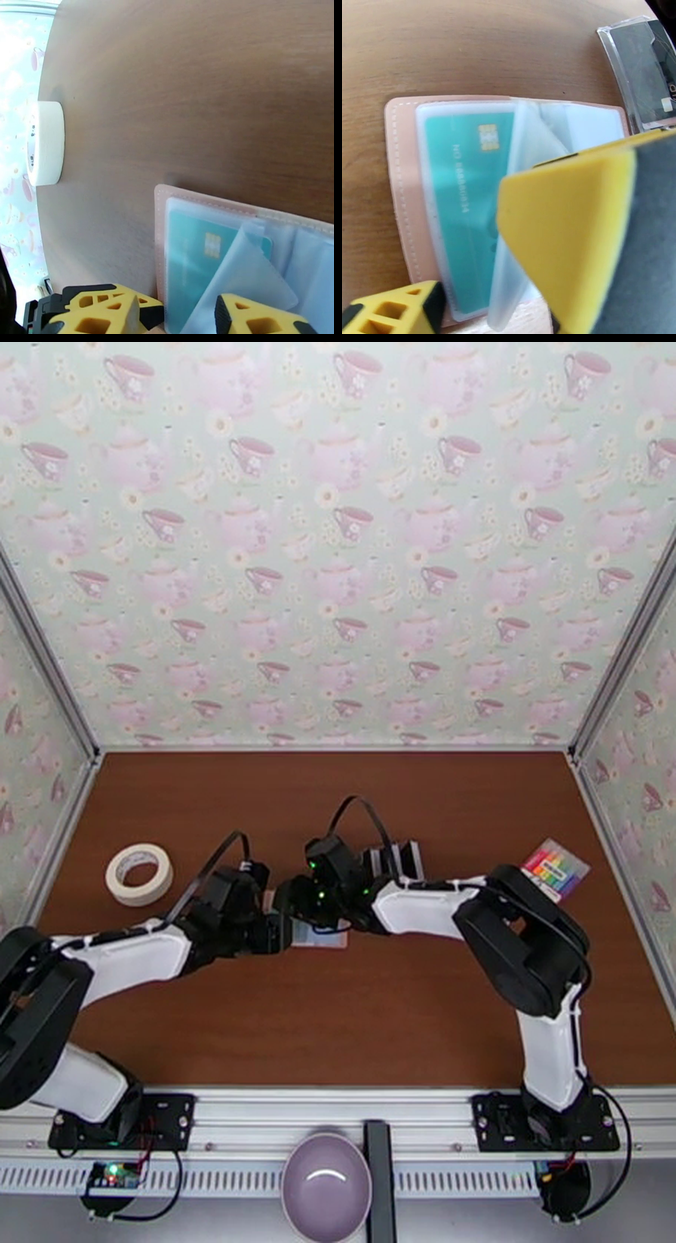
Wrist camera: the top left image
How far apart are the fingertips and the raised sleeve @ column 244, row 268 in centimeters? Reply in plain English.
That's about 2.7 cm.
